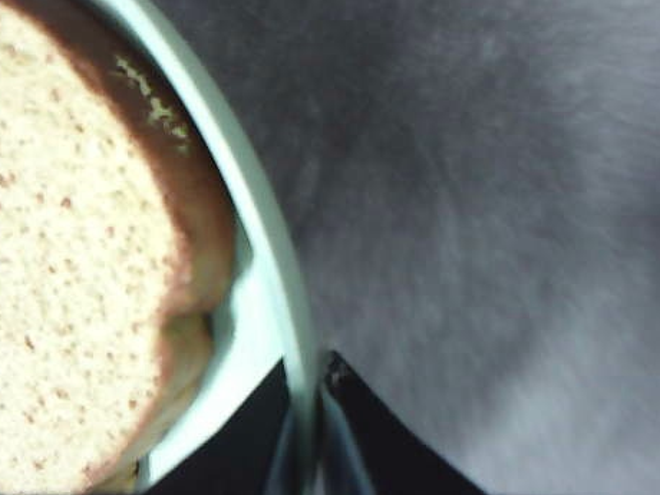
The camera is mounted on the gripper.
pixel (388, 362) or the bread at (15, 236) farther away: Pixel (388, 362).
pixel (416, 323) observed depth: 19.4 cm.
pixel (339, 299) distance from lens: 20.4 cm.
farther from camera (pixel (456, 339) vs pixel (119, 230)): Pixel (456, 339).
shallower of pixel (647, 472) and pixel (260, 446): Pixel (260, 446).
